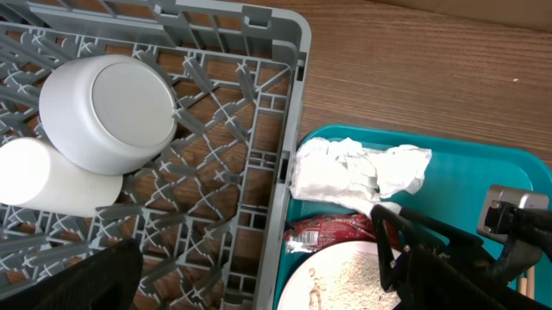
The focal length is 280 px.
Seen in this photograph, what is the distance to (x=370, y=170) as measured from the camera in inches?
12.48

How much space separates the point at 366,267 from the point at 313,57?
26.8cm

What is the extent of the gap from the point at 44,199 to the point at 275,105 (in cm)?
24.6

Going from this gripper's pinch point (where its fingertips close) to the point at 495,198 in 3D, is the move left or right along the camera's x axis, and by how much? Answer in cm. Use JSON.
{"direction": "right", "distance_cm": 15.8}

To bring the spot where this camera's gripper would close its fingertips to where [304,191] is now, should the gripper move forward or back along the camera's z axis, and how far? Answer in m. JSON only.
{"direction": "forward", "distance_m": 0.202}

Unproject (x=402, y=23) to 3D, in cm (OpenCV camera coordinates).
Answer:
(16.9, -17.8, 37.4)

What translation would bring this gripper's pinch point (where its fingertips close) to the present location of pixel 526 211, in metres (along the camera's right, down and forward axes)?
(0.165, 0.003, 0.087)

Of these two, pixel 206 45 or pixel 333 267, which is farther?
pixel 206 45

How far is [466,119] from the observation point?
35.3cm

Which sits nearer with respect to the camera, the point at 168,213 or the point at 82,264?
the point at 82,264

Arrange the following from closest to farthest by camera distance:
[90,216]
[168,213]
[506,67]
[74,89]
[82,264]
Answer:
1. [82,264]
2. [74,89]
3. [90,216]
4. [168,213]
5. [506,67]

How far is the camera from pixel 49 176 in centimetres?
23.5

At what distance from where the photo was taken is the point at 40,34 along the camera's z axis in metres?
0.361

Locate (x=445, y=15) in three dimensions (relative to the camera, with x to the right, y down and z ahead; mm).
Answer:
(227, -188, 374)

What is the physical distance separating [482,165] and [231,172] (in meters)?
0.307

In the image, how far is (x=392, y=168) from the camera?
315 mm

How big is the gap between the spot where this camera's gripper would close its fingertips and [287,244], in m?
0.233

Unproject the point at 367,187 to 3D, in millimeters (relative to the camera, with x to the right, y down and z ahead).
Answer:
(102, 36, 314)

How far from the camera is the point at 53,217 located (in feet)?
1.085

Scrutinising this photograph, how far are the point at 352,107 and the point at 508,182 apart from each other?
0.685 ft

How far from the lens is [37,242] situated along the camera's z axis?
1.036 feet

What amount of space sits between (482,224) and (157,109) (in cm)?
29.5

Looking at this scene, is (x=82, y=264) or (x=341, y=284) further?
(x=341, y=284)

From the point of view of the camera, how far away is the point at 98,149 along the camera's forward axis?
23.7 cm

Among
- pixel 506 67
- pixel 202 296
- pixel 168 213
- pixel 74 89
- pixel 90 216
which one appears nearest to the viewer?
pixel 74 89

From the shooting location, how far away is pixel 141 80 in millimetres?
267

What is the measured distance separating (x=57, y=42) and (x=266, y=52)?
289mm
